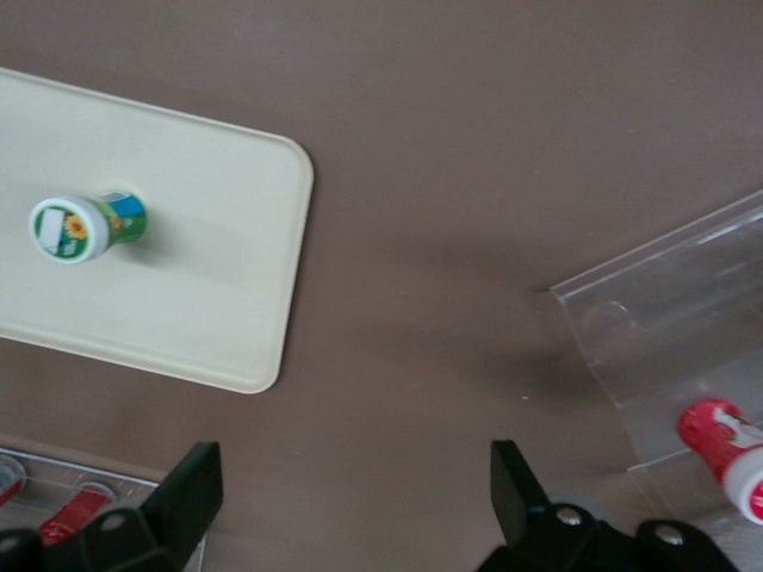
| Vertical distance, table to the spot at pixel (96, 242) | 0.079 meters |
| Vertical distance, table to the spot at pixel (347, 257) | 0.000 meters |
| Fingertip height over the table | 0.303 meters |
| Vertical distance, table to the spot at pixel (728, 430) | 0.128 meters |
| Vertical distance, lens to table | 0.433 meters |
